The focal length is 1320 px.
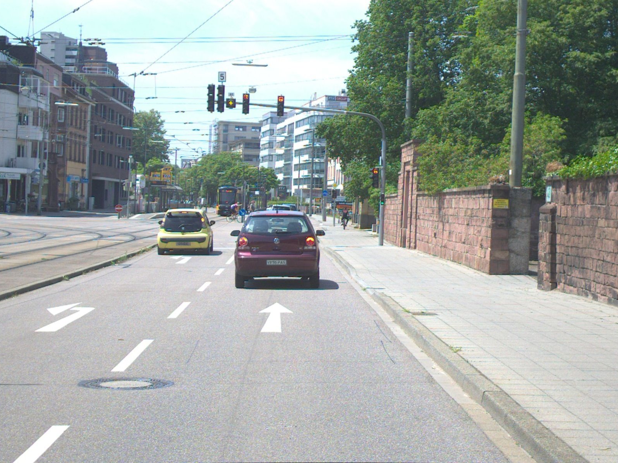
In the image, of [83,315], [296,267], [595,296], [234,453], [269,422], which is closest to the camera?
[234,453]

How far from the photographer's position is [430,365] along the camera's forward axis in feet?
41.3

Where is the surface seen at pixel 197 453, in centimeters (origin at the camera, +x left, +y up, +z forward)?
(67, -133, 797)

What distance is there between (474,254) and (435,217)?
9.51 m

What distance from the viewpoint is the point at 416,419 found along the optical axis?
9.33 m

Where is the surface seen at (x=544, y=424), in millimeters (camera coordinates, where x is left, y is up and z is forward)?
(-1524, -1246, 8585)

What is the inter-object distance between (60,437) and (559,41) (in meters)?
44.0

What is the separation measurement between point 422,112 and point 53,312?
4605 cm

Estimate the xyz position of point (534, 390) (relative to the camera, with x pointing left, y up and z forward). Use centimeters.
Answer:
(-173, -121, 1014)

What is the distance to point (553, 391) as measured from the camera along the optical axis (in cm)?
1016

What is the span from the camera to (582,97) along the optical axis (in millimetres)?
50839

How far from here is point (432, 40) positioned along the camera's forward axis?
207 feet

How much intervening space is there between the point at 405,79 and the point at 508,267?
1414 inches

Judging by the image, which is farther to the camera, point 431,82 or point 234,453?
point 431,82

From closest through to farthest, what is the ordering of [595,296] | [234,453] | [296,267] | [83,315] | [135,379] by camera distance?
1. [234,453]
2. [135,379]
3. [83,315]
4. [595,296]
5. [296,267]

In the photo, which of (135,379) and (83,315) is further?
(83,315)

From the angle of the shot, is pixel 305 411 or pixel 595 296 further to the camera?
pixel 595 296

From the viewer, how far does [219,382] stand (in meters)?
11.1

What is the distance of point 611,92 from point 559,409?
43.7 m

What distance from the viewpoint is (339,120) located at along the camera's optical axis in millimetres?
64865

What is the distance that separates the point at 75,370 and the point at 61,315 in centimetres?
595

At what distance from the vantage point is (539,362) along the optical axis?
11.9 metres

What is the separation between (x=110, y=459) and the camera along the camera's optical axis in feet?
25.5
